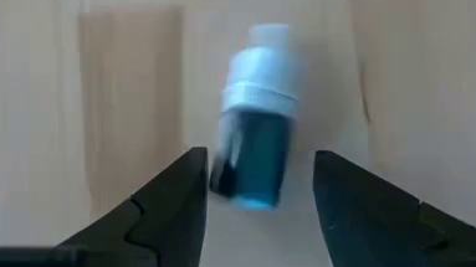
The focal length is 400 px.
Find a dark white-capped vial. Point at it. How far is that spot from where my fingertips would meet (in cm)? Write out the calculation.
Where the fingertips would meet: at (268, 170), depth ≈ 11.0 cm
Dark white-capped vial: at (260, 97), depth ≈ 10.2 cm
Forward = object depth - fingertip depth = 10.2 - 11.0 = -0.8 cm
Right of the fingertips ≈ -0.3 cm
Down from the fingertips ≈ -2.0 cm
Distance = sqrt(forward^2 + right^2 + down^2) = sqrt((-0.8)^2 + (-0.3)^2 + (-2.0)^2) = 2.2 cm
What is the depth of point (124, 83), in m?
0.115
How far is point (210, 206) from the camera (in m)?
0.113
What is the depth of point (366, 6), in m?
0.120
